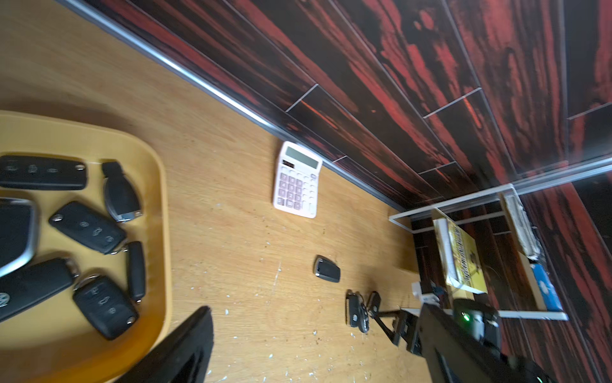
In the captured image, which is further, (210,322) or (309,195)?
(309,195)

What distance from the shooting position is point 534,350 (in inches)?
23.92

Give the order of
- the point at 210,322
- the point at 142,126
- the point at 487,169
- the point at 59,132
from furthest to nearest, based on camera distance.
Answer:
the point at 487,169, the point at 142,126, the point at 59,132, the point at 210,322

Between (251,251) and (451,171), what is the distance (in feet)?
2.12

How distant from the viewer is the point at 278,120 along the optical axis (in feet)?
1.76

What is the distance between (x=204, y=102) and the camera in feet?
1.39

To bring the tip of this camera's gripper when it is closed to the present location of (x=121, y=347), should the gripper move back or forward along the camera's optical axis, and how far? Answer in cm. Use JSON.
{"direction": "forward", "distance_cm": 14.2}

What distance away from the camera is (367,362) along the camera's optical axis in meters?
0.53

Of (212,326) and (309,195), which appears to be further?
(309,195)

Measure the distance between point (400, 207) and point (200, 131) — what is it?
0.80 m

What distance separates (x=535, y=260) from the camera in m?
0.51

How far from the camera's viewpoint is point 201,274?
0.33 m

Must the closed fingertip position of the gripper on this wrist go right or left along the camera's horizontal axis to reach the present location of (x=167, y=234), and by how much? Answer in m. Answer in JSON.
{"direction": "left", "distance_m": 0.180}

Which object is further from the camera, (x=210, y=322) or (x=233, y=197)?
(x=233, y=197)

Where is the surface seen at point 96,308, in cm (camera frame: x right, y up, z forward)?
(-23.7, -11.7, 23.4)

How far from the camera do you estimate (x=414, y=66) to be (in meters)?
0.39

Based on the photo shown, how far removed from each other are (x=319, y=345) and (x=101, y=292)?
0.37 m

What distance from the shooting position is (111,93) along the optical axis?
1.057ft

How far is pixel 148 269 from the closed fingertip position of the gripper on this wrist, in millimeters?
293

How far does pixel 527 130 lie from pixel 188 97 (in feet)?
2.50

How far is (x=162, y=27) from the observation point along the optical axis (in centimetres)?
35.7

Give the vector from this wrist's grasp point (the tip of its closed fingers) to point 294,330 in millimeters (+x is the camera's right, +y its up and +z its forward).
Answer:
(-38, -195, 318)

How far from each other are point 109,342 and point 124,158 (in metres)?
0.21

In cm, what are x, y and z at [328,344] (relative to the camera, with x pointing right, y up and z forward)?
(3.2, -30.2, 46.0)

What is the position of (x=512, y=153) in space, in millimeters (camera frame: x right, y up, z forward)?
(555, 105, 598)

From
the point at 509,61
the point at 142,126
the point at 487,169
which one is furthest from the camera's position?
the point at 487,169

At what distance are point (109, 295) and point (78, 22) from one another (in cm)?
37.5
